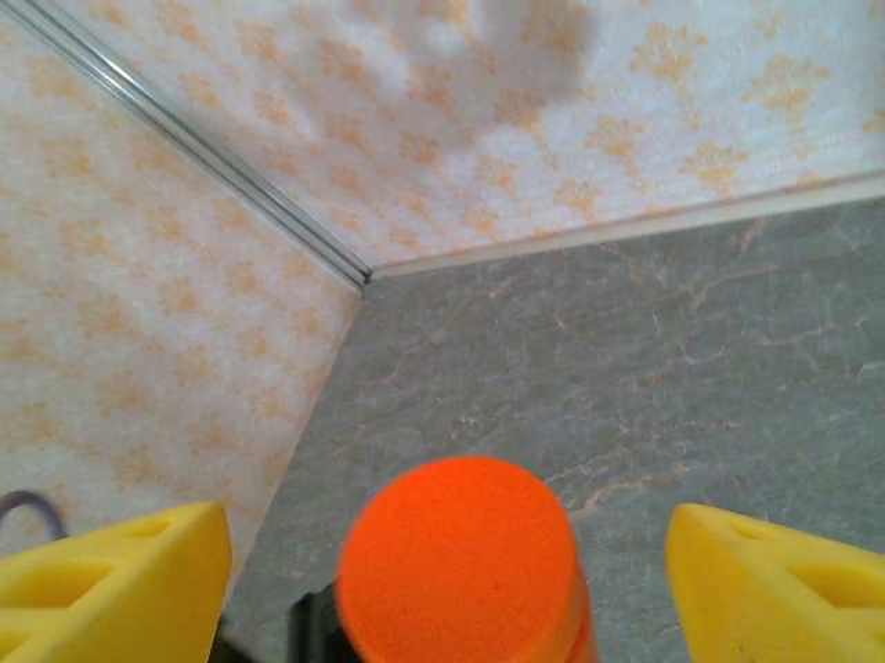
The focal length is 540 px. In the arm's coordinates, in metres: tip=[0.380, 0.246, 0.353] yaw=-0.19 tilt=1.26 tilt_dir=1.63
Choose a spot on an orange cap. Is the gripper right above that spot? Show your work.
Orange cap: pixel (462, 572)
Where the gripper would land: (509, 558)
Offset right in the picture ≈ -0.009 m
Offset up in the picture ≈ -0.002 m
Picture right, in the arm's axes = (cos(yaw), sin(yaw)) = (cos(-0.19), sin(-0.19)) = (0.982, -0.189)
Picture up, in the arm's axes = (-sin(yaw), cos(yaw)) = (0.189, 0.982)
Move = offset right × picture right + offset up × picture up = -0.009 × (0.982, -0.189) + (-0.002) × (0.189, 0.982) = (-0.009, 0.000) m
New position = tip + move = (0.380, 0.246) + (-0.009, 0.000) = (0.371, 0.246) m
Length of the move = √((-0.009)² + 0.000²) = 0.009 m
Lined up (within 0.02 m)? 0.009 < 0.02, so yes
